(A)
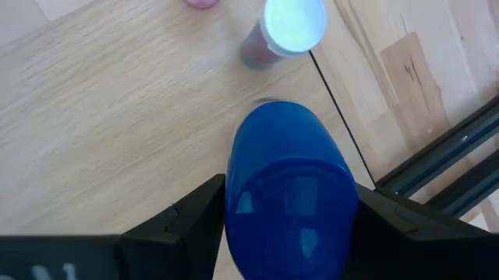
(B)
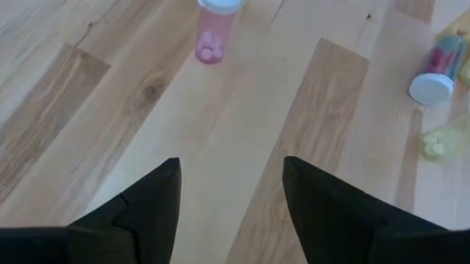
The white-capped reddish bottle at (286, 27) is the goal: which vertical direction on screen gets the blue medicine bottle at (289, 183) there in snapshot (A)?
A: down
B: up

B

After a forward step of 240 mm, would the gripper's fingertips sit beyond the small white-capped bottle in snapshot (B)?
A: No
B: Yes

B

